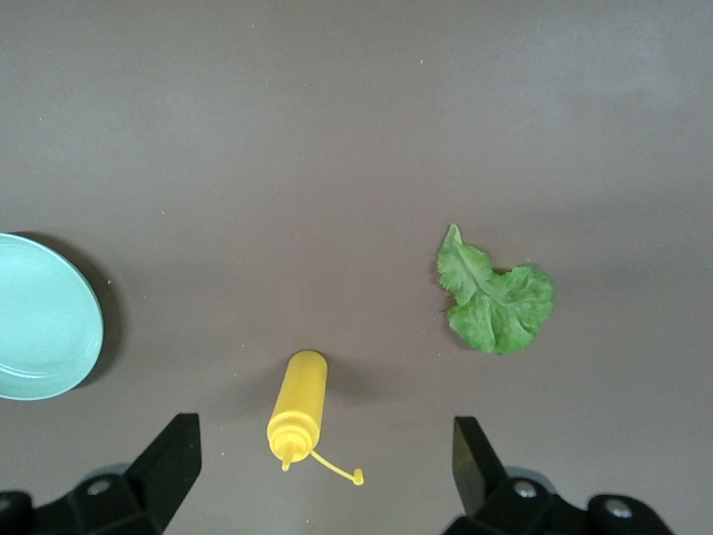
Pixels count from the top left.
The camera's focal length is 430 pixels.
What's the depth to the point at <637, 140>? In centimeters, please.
45.6
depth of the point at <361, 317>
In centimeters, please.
50.5
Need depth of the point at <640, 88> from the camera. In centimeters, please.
44.3
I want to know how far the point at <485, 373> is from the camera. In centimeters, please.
52.7
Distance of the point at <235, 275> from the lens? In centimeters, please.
49.0
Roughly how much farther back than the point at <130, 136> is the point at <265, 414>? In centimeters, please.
8.9
